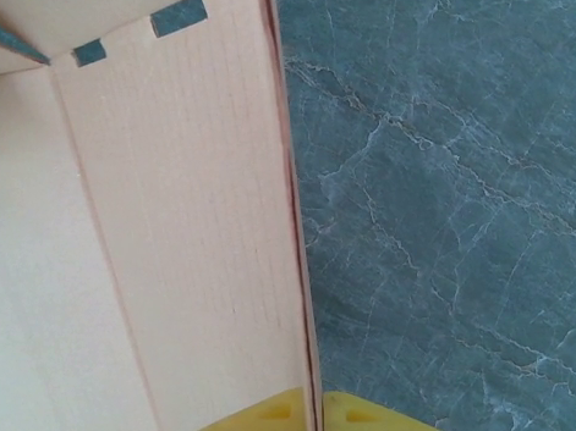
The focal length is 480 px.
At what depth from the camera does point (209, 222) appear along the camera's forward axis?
166 millimetres

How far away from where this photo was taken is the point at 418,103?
22.6 cm

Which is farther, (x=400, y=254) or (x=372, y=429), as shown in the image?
(x=400, y=254)

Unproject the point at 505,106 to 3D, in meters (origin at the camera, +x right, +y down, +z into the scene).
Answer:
(0.105, -0.053, 0.225)

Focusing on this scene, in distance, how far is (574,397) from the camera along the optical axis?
22.2cm

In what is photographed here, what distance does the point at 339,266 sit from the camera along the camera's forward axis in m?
0.225

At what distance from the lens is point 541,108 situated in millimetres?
225

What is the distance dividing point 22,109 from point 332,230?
0.429ft

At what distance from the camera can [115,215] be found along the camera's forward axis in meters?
0.166

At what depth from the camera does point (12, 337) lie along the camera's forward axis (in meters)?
0.177

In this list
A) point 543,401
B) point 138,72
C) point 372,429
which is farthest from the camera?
point 543,401

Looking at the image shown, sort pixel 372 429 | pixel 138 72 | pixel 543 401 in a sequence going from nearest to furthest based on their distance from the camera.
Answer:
1. pixel 372 429
2. pixel 138 72
3. pixel 543 401

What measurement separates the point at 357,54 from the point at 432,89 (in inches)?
1.55

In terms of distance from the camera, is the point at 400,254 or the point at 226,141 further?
the point at 400,254

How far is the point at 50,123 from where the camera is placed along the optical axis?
0.527ft

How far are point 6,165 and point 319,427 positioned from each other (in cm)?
14.2

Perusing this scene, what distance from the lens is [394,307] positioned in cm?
22.4

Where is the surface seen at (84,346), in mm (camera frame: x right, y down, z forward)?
(-73, 47, 176)

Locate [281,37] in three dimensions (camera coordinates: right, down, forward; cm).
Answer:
(-0.2, -8.3, 22.6)

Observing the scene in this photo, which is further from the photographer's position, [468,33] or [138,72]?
[468,33]

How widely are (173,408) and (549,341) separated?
17.7cm

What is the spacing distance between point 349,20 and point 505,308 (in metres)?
0.158

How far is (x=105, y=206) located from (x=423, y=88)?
0.496ft
